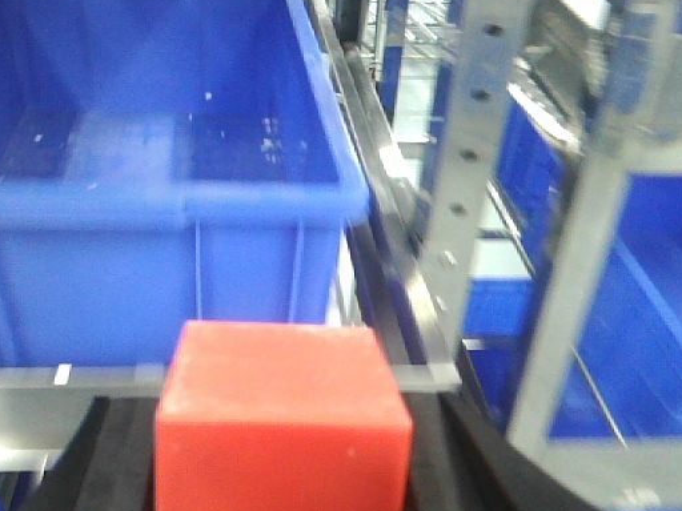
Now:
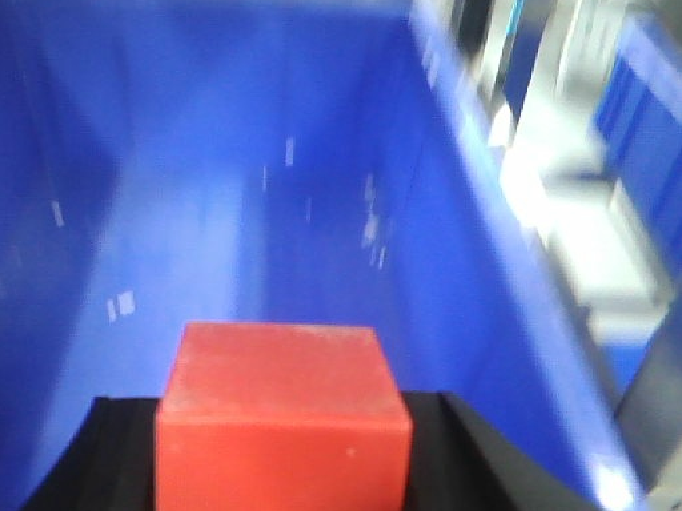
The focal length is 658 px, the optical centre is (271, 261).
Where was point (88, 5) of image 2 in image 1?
out of view
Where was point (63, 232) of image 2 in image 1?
[44, 143]
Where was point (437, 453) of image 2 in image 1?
on the gripper
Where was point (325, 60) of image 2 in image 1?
[228, 20]
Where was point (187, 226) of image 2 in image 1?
[134, 139]
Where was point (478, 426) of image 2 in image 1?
on the gripper
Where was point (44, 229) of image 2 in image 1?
[30, 142]
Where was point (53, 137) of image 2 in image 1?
[31, 84]
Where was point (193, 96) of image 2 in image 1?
[135, 49]
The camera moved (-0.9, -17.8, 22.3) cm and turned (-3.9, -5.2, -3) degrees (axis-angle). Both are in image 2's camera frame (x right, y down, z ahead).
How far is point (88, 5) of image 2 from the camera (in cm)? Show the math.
Same point in image 1: out of view, so can't triangulate
Estimated depth: about 53.2 cm
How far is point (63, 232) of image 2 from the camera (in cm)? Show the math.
Same point in image 1: (44, 143)
Lens distortion: small
With the camera's turn undone = (44, 143) rotated by (3.9, 5.2, 3) degrees = (114, 90)
Shift in y = 90 - 232 = -142 px
Pixels from centre = 90 - 261 = -171 px
Depth = (focal length * move down - pixels from centre * move ahead) / shift = (658 * (-17.8) - (-171) * 22.3) / (-142) = (-11712.4 - (-3813.3)) / (-142) = -7899.1 / (-142) = 55.6 cm
